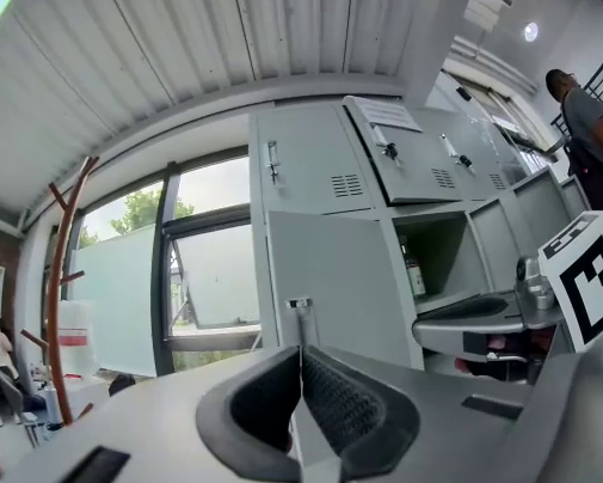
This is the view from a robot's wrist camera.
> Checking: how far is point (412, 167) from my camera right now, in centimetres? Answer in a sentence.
The distance between the lens and point (412, 167) is 42.3cm.
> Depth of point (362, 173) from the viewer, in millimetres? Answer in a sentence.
The distance between the lens and point (362, 173) is 445mm.
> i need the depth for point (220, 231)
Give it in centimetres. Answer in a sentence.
From where the picture was taken, point (220, 231) is about 132.7cm away.
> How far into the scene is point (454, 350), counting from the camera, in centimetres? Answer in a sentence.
Seen from the camera, point (454, 350) lies at a depth of 10.6cm.
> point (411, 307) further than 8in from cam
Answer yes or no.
Yes
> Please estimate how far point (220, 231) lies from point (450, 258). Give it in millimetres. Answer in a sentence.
The distance from point (220, 231) to point (450, 258) is 1397mm.
